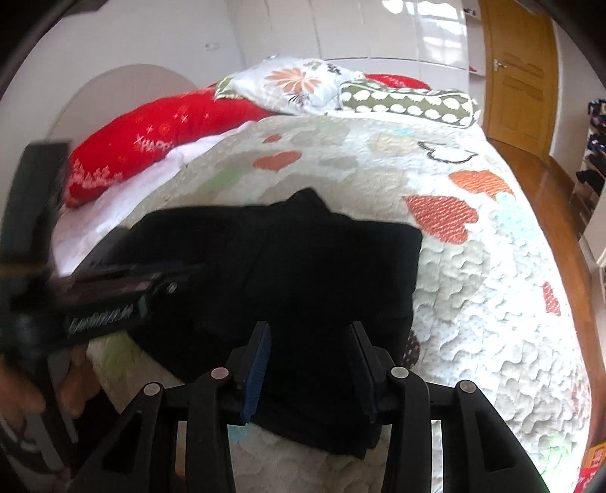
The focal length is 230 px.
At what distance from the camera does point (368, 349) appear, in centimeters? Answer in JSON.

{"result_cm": 9.1}

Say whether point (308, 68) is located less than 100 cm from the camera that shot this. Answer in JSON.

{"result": true}

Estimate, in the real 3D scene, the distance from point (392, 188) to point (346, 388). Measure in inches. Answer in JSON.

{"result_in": 9.8}

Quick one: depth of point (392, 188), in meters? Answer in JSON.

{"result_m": 0.278}

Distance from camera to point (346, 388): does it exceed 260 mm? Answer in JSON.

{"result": false}

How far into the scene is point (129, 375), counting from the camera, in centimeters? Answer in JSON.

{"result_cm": 16.6}

